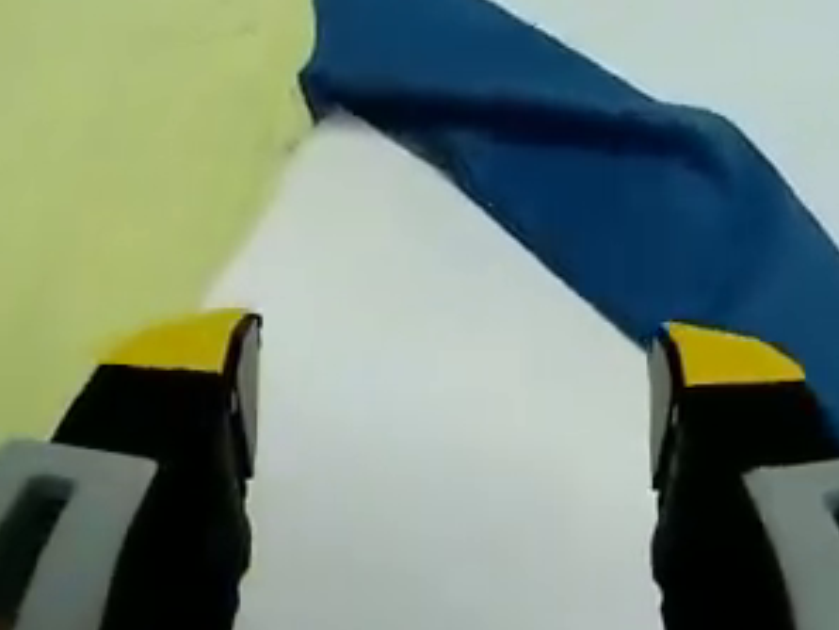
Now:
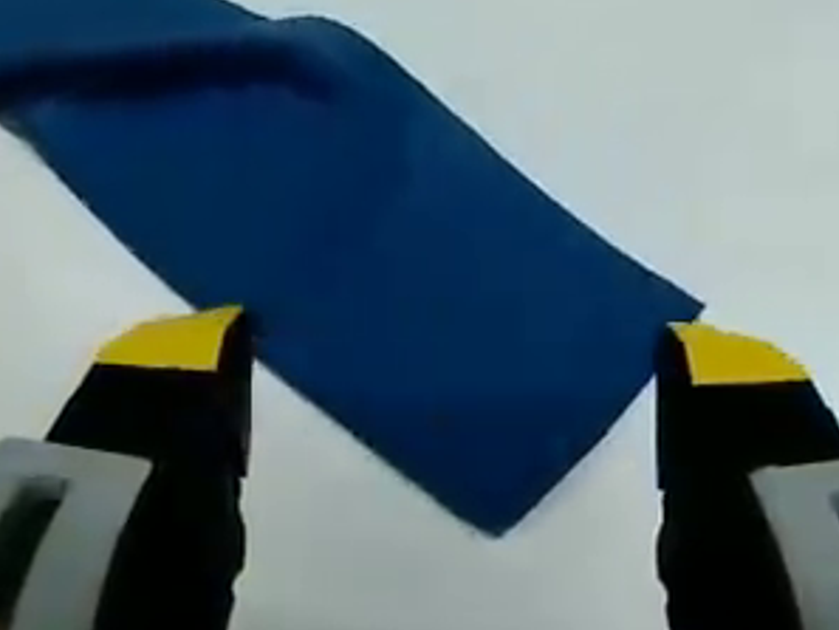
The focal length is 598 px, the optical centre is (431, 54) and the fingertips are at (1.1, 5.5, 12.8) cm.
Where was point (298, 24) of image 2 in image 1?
[692, 112]
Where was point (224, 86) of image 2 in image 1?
[632, 154]
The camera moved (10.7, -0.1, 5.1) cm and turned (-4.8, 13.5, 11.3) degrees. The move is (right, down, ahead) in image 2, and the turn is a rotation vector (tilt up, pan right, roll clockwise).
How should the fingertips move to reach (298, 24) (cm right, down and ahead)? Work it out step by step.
In image 1: (692, 112)
Lens distortion: too large to triangulate
Depth ≈ 21.7 cm
Right of the camera = (x − centre x) × depth / focal length = (298 − 431) × 21.7 / 598 = -4.8 cm
Down from the camera = (y − centre y) × depth / focal length = (24 − 54) × 21.7 / 598 = -1.1 cm
From the fingertips = (right, down, depth) − fingertips = (-4.8, -1.1, 21.7) − (1.1, 5.5, 12.8) = (-5.9, -6.6, 8.9) cm
Would the fingertips close on that exact spot? no
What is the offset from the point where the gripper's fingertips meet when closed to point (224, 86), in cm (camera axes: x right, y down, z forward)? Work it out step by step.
In image 1: (632, 154)
Lens distortion: too large to triangulate
Depth ≈ 20.4 cm
Right of the camera ≈ -7.4 cm
Down from the camera ≈ 1.1 cm
From the fingertips = (right, down, depth) − fingertips = (-7.4, 1.1, 20.4) − (1.1, 5.5, 12.8) = (-8.5, -4.4, 7.6) cm
Would the fingertips close on that exact spot? no
